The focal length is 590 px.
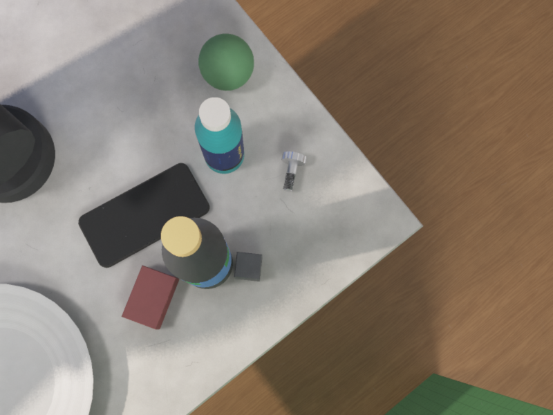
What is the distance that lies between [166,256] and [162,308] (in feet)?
0.447

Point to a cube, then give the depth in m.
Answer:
(248, 266), 0.662 m

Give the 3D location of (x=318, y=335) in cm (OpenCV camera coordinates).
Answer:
(9.4, 28.8, 133.1)

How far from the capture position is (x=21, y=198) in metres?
0.689

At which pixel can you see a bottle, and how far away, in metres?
(220, 135), 0.591 metres

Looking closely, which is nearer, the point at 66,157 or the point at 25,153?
the point at 25,153

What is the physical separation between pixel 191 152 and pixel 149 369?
25.6 cm

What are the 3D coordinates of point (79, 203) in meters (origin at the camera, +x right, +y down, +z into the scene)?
(-0.232, -0.004, 0.700)

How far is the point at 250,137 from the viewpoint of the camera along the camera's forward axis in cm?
72.0

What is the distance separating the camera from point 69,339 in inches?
25.71

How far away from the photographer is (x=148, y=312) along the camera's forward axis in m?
0.652

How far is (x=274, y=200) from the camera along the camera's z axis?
0.706 metres

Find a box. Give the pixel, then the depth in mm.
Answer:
[150,297], 655 mm

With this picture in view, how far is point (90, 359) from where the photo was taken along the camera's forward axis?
64.4cm

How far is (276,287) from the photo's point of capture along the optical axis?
68.7 cm

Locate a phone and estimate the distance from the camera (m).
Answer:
(142,214), 0.691 m

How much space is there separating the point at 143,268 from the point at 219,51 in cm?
25.7

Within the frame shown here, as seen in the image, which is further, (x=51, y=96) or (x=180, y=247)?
(x=51, y=96)

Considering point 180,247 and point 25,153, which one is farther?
point 25,153

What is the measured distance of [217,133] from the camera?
1.927ft

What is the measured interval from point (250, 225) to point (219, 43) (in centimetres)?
21.1
